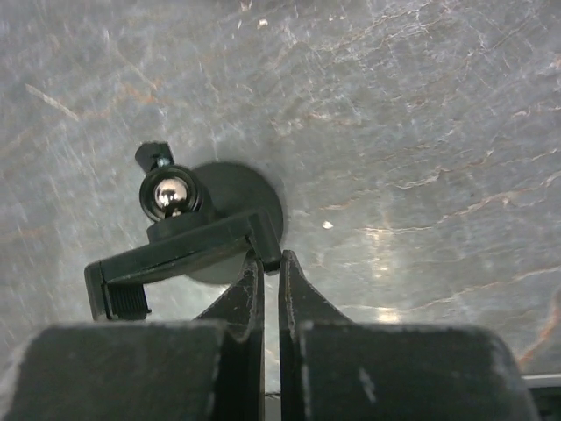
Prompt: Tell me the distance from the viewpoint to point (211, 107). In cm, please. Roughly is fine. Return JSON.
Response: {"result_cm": 33}

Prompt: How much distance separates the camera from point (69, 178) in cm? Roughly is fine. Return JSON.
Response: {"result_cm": 35}

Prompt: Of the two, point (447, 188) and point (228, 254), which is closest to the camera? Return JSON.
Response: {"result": "point (228, 254)"}

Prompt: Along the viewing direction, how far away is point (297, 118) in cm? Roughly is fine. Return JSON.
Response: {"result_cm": 32}

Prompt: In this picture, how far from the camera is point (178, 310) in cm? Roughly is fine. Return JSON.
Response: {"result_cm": 33}

